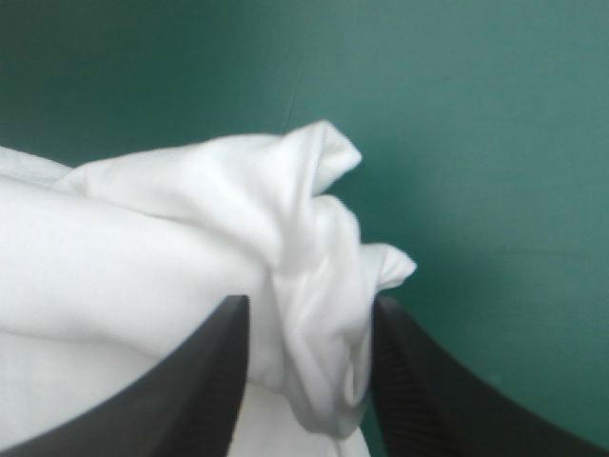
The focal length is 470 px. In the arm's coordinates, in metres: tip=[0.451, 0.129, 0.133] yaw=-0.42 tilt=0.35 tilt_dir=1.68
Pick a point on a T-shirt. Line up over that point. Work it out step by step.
T-shirt: at (308, 305)
Going straight down, the gripper lands at: (308, 330)
Offset right in the picture ~ 0.000 m
Offset up in the picture ~ 0.007 m
Picture right, in the arm's axes = (cos(yaw), sin(yaw)) = (cos(-0.42), sin(-0.42)) = (0.913, -0.408)
Picture up, in the arm's axes = (-sin(yaw), cos(yaw)) = (0.408, 0.913)
Move = offset right * picture right + offset up * picture up = 0.000 * (0.913, -0.408) + 0.007 * (0.408, 0.913) = (0.003, 0.006) m
New position = tip + move = (0.451, 0.129) + (0.003, 0.006) = (0.454, 0.135) m
Distance to move = sqrt(0.003**2 + 0.006**2) = 0.007 m
Lined up to begin with (within 0.02 m)? 0.007 < 0.02, so yes
